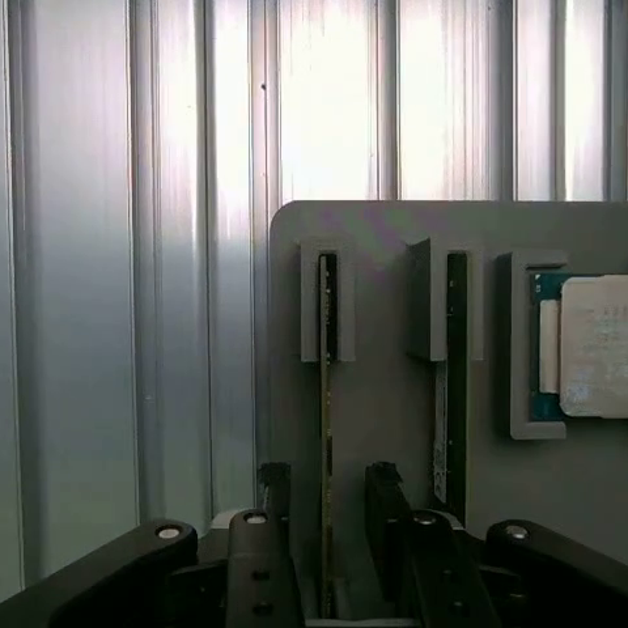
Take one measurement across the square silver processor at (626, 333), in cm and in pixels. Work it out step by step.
Actual size ≈ 4.3 cm
Edges: (626, 276), (626, 418)
Apparent size = 418 - 276 = 142 px
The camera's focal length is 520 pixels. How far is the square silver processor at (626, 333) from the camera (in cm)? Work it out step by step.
Distance = focal length · actual size / apparent size = 520 · 4.3 / 142 = 15.7 cm
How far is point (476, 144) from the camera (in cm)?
17.3
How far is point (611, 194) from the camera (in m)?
0.174
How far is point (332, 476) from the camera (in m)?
0.169
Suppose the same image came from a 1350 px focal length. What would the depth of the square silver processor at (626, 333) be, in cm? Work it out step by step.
Distance = focal length · actual size / apparent size = 1350 · 4.3 / 142 = 40.9 cm
